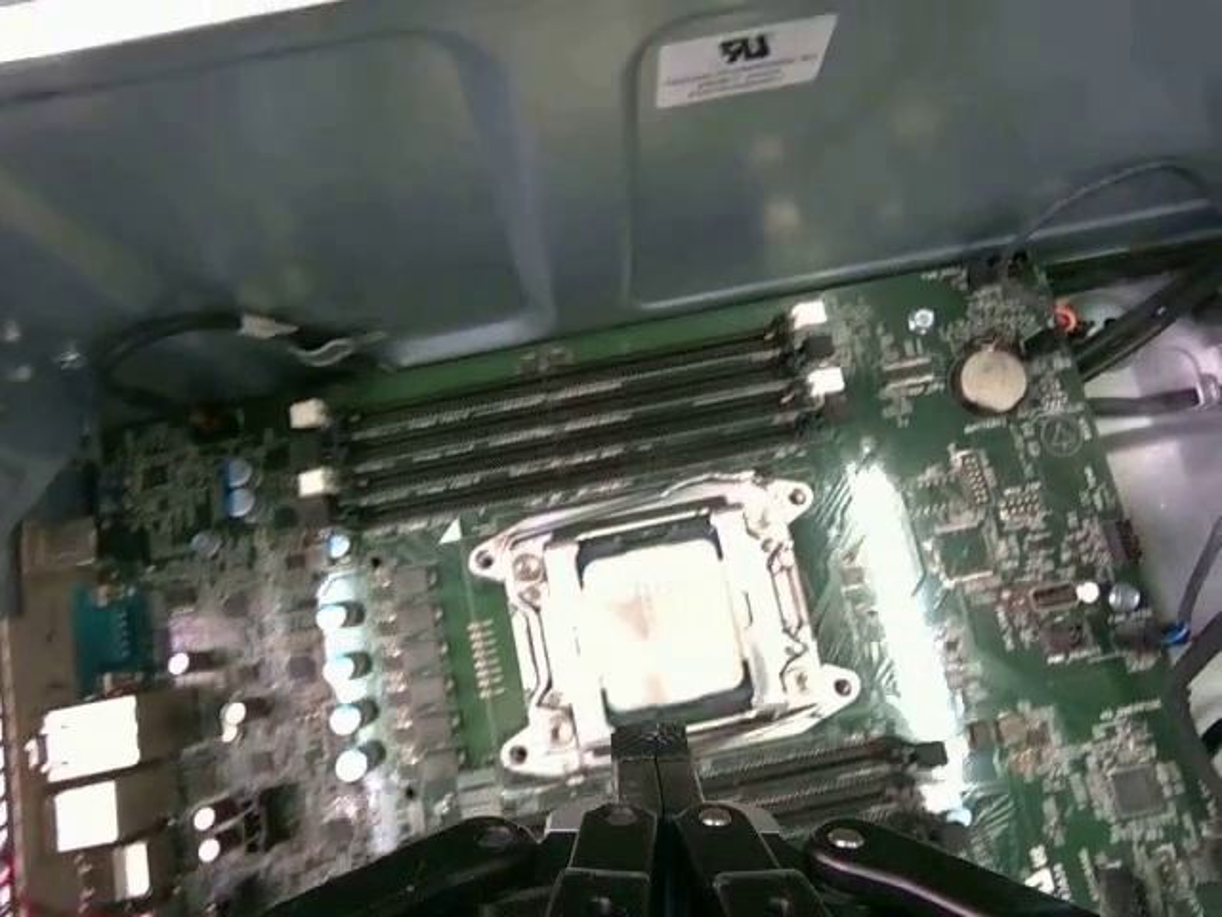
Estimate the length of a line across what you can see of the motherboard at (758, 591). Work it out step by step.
True span ≈ 31.0 cm
Opposite edges: (81, 589), (1147, 593)
Apparent span = √((1147 - 81)² + (593 - 589)²) = 1066 px
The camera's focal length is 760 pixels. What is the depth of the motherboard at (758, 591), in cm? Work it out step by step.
Depth = focal length × true span / apparent span = 760 × 31.0 / 1066 = 22.1 cm
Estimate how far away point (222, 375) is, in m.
0.213
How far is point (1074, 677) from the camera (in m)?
0.217
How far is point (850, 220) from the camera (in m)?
0.200
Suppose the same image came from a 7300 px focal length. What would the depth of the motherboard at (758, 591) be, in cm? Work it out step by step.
Depth = focal length × true span / apparent span = 7300 × 31.0 / 1066 = 212.3 cm
